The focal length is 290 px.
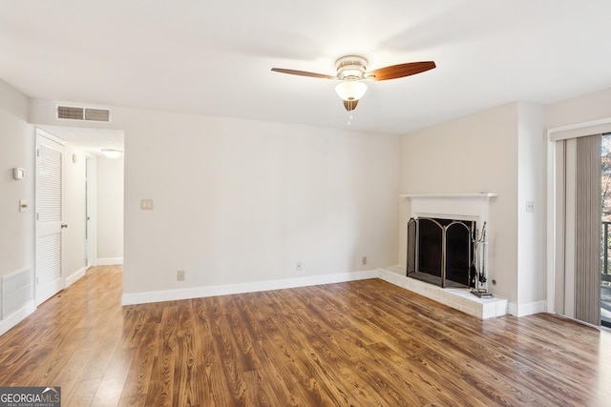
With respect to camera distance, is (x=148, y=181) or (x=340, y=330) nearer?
(x=340, y=330)

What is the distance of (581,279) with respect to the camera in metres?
3.22

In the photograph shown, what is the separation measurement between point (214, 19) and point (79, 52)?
49.9 inches

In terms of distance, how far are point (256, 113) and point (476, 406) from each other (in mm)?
3686

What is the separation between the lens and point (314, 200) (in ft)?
15.1

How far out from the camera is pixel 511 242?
342cm

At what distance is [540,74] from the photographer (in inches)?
105

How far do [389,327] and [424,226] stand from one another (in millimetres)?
2008

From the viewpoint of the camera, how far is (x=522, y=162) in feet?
11.1

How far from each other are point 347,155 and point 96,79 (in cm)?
339

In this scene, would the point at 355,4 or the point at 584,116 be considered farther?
the point at 584,116

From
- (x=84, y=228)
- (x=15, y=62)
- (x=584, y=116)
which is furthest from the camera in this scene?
(x=84, y=228)

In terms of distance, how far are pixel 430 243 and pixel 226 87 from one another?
3.52m

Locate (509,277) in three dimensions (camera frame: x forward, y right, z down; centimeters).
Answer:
(344, 240, 88)

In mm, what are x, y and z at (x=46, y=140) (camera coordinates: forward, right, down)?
(3762, -3332, -810)

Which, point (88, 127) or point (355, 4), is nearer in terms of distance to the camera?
point (355, 4)

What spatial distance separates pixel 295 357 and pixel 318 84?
8.34 ft

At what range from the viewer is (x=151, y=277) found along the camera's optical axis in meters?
3.77

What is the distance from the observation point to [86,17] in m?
1.87

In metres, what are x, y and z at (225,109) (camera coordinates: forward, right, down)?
(3.73, -1.02, -1.21)

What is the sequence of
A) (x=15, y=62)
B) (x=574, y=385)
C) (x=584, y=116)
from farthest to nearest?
(x=584, y=116) → (x=15, y=62) → (x=574, y=385)

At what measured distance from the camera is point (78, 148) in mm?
4809

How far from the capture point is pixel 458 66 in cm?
252
